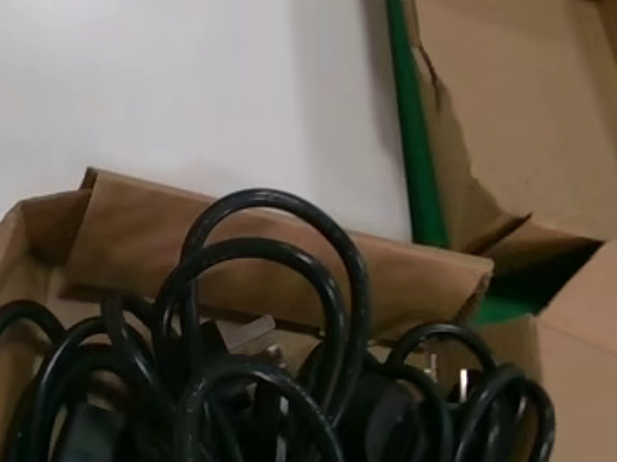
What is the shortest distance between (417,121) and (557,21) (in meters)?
0.182

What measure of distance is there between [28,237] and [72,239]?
0.054 feet

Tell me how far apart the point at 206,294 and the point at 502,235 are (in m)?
0.140

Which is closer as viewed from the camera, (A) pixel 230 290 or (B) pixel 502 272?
(A) pixel 230 290

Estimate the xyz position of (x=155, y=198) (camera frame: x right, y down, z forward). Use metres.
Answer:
(-0.055, -0.012, 0.256)

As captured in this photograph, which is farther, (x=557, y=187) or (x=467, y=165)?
(x=557, y=187)

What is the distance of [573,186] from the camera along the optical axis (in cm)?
44.6

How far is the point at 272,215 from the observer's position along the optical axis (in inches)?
10.69

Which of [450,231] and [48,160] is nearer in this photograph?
[48,160]

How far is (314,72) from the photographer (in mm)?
400

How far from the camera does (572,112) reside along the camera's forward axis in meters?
0.475

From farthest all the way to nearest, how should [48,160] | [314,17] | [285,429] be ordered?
[314,17], [48,160], [285,429]

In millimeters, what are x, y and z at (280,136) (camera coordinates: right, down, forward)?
(-15, -48, 369)

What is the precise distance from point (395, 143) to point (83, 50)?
0.568 feet

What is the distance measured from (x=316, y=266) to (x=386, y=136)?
17.9cm

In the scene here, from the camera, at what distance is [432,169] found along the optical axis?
377mm

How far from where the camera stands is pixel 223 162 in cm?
34.7

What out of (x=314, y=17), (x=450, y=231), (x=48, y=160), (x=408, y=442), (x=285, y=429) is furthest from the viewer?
(x=314, y=17)

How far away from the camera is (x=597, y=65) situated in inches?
20.15

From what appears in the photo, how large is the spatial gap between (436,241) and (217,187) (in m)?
0.114

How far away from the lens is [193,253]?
0.239 meters

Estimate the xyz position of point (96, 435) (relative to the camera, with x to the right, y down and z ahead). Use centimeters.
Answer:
(-7.2, 7.0, 24.0)

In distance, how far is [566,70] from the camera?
19.39 inches
